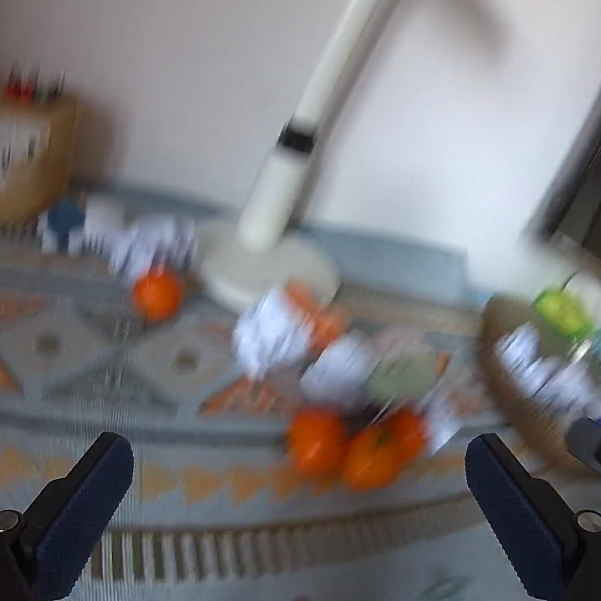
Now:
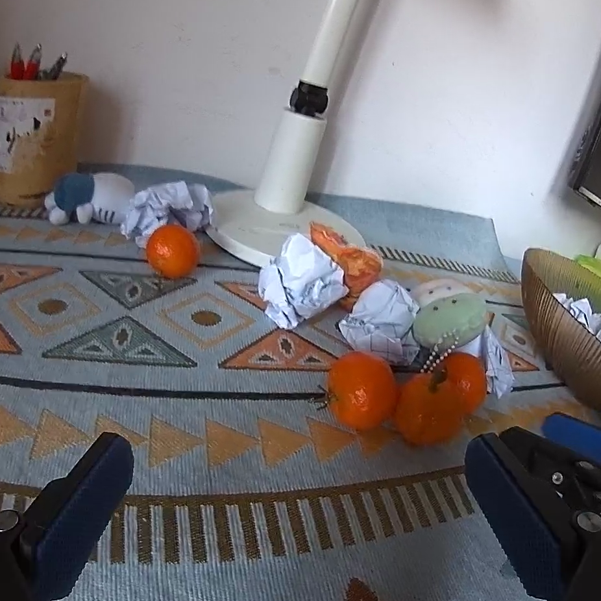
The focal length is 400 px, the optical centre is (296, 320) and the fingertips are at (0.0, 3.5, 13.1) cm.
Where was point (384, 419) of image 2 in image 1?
[333, 468]
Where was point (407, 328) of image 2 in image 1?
[362, 385]
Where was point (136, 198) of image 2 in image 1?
[126, 235]
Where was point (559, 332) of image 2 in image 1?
[508, 382]
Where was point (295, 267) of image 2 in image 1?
[267, 327]
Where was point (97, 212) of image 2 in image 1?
[87, 240]
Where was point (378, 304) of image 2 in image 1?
[339, 361]
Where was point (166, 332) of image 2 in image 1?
[151, 375]
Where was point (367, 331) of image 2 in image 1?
[326, 386]
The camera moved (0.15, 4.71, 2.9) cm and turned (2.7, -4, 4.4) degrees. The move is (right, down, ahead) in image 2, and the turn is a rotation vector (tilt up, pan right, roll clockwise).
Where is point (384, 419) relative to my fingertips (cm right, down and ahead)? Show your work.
Match in image 1: (333, 468)
Lens distortion: small
Corrected for the turn = (333, 468) rotated by (-2.7, 4, -4.4) degrees = (375, 487)
Parallax in y = 487 - 419 = 68 px
Pixels from centre = 487 - 320 = 167 px
Depth = (focal length · move down - pixels from centre · move ahead) / parallax = (400 · 4.71 - 167 · 2.9) / 68 = (1884 - 484.3) / 68 = 1399.7 / 68 = 20.6 cm
Right of the camera ≈ 4.7 cm
Down from the camera ≈ 5.2 cm
From the fingertips = (right, down, depth) - fingertips = (4.7, 5.2, 20.6) - (0.0, 3.5, 13.1) = (4.7, 1.7, 7.5) cm
Is that point where the fingertips would close? no
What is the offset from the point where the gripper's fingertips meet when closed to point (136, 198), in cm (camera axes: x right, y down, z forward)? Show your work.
Match in image 1: (126, 235)
Lens distortion: too large to triangulate
Depth by eye ≈ 26.7 cm
Right of the camera ≈ -11.8 cm
Down from the camera ≈ -9.0 cm
From the fingertips = (right, down, depth) - fingertips = (-11.8, -9.0, 26.7) - (0.0, 3.5, 13.1) = (-11.8, -12.5, 13.6) cm
Is that point where the fingertips would close? no
